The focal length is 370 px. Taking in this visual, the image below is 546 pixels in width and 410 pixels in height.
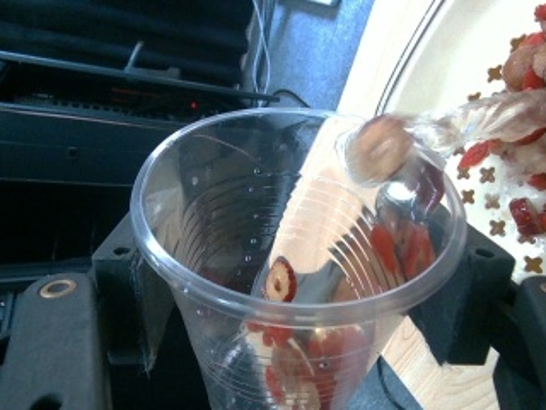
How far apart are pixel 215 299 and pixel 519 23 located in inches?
6.44

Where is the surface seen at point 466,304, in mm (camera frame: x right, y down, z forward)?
(39, 20, 78)

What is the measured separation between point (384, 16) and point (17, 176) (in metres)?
1.294

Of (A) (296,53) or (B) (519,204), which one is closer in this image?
(B) (519,204)

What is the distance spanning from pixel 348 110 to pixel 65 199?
3.191 feet

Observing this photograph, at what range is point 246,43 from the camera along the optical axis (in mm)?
2039

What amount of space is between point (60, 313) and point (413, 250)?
0.079 m

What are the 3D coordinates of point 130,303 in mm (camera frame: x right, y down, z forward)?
(-30, 20, 75)

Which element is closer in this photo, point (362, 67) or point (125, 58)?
point (362, 67)

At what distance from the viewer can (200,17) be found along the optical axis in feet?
6.119

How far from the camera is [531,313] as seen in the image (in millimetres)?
65

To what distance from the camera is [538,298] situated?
0.219 feet

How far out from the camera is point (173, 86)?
1.323 meters

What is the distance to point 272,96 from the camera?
167.6cm

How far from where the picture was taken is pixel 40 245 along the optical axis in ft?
3.602

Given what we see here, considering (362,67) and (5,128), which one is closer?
(362,67)

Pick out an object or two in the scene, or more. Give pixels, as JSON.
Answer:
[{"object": "clear cup", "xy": [290, 257]}]

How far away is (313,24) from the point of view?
1538mm
